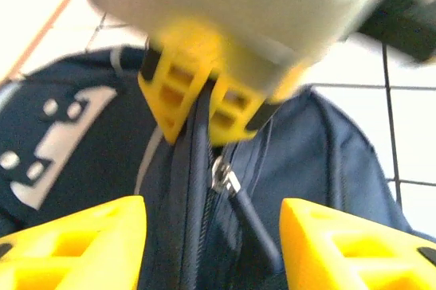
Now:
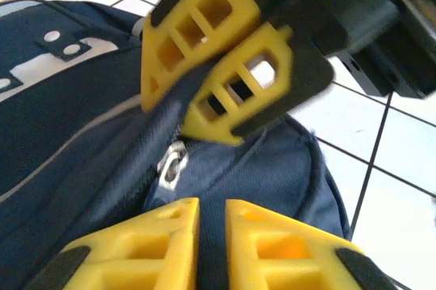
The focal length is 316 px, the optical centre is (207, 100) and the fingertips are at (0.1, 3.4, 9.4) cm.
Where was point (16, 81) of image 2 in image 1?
[44, 161]
